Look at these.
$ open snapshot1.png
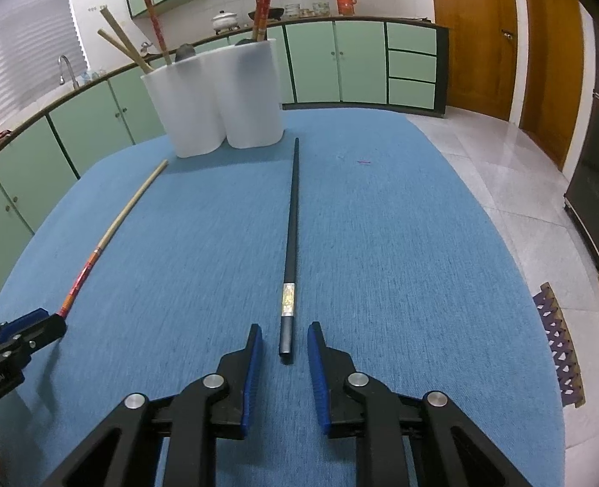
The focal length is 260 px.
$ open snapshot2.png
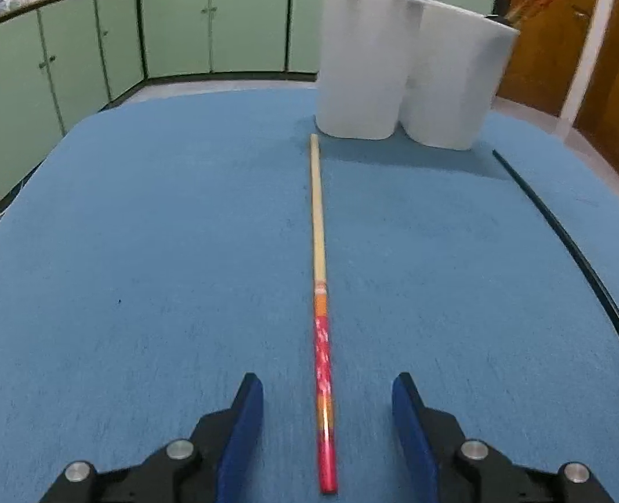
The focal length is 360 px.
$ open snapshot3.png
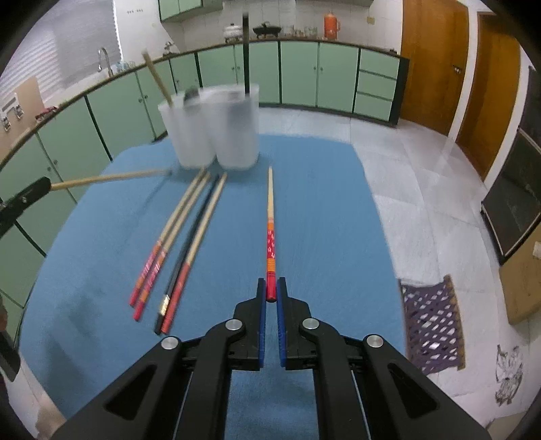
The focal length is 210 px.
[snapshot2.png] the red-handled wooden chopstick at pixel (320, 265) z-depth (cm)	16
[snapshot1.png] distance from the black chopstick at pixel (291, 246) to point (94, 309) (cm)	15
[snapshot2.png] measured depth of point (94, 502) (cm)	5
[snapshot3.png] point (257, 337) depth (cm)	7
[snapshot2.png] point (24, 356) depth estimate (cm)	12
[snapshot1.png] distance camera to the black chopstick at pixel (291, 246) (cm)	16
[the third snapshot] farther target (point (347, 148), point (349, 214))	point (347, 148)
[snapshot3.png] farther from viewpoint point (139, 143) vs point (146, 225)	point (139, 143)
